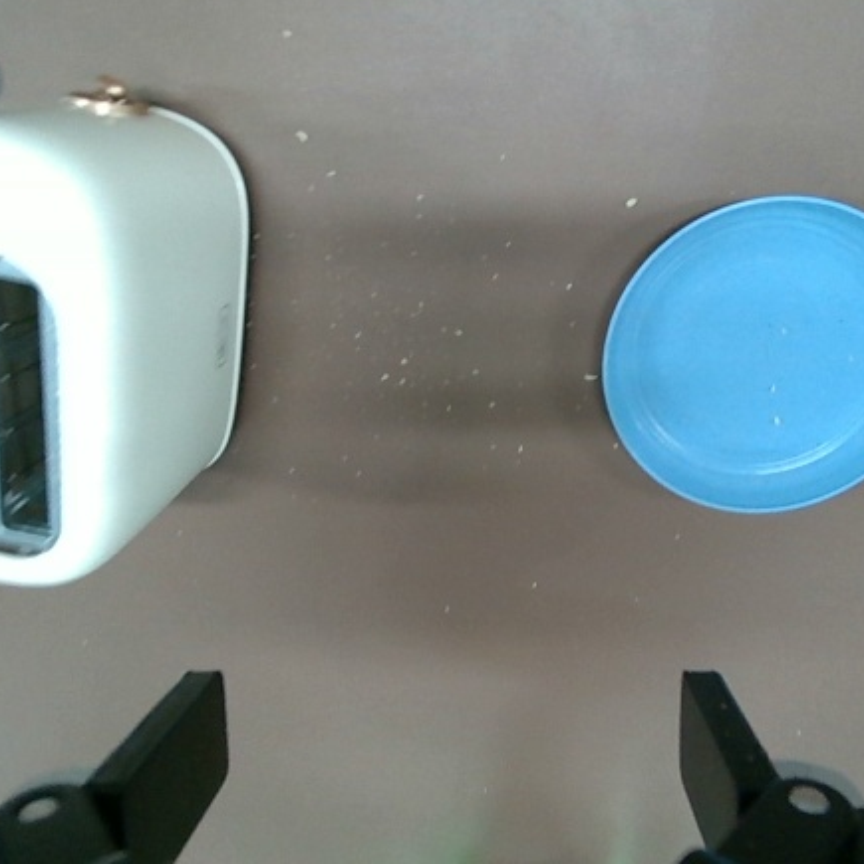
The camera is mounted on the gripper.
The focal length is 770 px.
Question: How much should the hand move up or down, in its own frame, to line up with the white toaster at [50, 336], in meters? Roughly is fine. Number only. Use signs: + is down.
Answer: -0.07

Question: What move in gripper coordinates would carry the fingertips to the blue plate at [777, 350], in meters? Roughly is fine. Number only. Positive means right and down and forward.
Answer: 0.18, -0.06, 0.32

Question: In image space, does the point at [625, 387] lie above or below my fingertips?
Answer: above

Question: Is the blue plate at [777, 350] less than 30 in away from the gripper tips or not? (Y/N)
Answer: Y

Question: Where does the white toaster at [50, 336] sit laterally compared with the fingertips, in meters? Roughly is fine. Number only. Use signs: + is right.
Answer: -0.19

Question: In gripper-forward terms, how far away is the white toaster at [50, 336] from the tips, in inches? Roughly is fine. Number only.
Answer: 7

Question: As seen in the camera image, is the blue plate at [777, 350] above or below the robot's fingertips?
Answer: above

